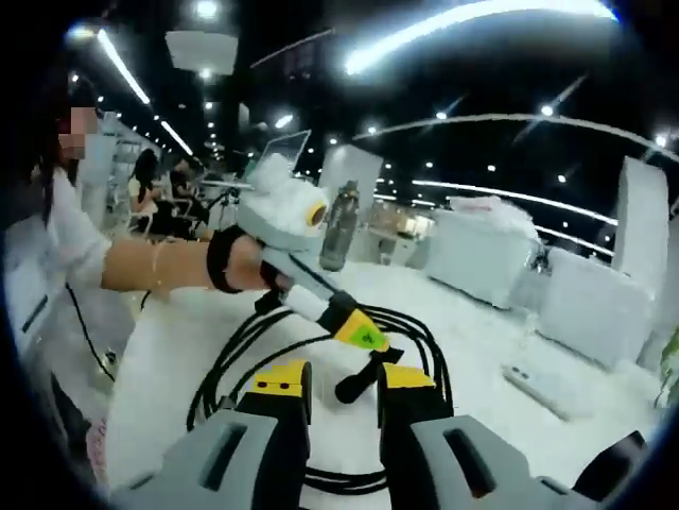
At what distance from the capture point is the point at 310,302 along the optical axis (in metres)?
0.17

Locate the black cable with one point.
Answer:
[416, 337]

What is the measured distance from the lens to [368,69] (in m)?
2.29

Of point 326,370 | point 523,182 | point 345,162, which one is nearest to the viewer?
point 326,370

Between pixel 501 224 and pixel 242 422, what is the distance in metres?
0.77

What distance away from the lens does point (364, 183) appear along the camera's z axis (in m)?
5.13

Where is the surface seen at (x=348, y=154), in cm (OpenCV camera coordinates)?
(-5.8, -237.3, 492.6)

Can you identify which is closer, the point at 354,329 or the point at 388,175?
the point at 354,329

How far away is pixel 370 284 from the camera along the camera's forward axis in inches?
22.36

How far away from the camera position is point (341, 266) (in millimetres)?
600

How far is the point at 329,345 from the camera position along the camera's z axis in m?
0.25

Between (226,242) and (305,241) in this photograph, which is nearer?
(226,242)

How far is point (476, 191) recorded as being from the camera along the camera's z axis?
15.173 ft

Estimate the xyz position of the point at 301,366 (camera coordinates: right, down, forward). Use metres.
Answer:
(-0.024, 0.054, 0.098)

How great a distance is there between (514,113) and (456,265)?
285.6 cm

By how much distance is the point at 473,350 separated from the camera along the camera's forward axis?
30.9 centimetres

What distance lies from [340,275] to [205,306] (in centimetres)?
36.9

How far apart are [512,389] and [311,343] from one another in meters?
0.28
